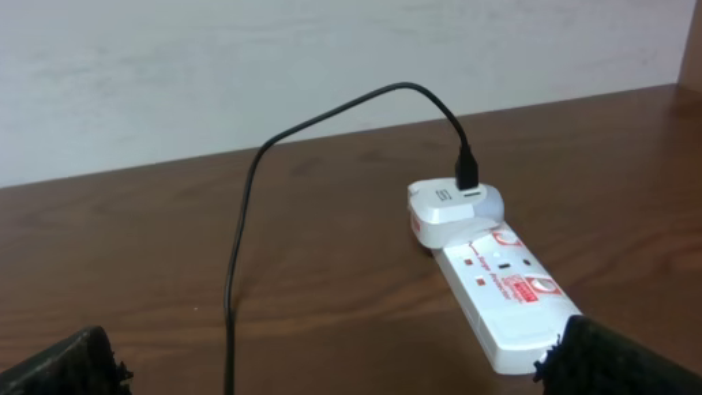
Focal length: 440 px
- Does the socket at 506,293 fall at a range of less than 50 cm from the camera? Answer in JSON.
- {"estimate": true}
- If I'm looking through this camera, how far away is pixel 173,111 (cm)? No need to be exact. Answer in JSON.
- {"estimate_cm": 58}
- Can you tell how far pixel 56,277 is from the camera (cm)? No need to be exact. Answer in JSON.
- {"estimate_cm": 40}
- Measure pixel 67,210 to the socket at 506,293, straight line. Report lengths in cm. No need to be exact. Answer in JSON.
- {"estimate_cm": 50}
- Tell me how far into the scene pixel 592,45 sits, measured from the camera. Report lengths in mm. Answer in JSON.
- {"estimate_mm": 621}
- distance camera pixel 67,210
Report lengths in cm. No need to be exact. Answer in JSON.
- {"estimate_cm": 51}
